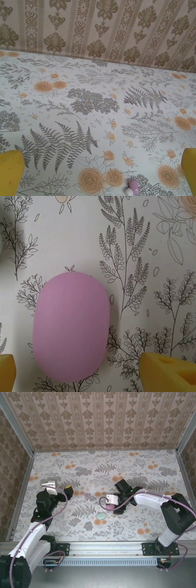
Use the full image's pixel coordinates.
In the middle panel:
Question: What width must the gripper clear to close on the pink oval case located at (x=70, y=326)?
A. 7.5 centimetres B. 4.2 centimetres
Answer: B

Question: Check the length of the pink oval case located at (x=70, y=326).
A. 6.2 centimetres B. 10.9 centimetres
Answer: A

